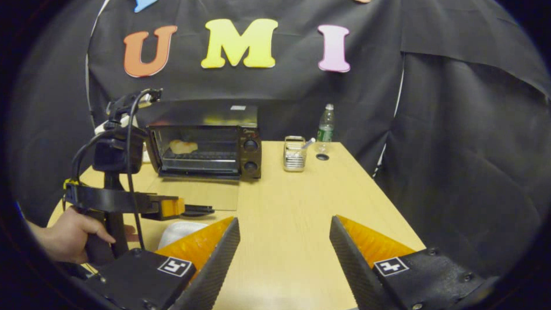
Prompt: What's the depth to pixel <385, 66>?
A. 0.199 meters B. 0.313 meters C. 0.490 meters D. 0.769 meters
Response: D. 0.769 meters

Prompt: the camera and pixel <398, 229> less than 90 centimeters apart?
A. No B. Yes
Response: B. Yes

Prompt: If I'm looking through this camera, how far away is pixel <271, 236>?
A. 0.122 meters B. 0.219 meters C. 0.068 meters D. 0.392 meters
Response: D. 0.392 meters

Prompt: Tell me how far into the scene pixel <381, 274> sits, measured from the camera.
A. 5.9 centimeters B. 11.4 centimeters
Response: A. 5.9 centimeters

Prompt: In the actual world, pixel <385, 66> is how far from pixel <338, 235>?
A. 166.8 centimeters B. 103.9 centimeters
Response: B. 103.9 centimeters

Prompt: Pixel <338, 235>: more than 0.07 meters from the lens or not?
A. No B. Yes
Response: B. Yes

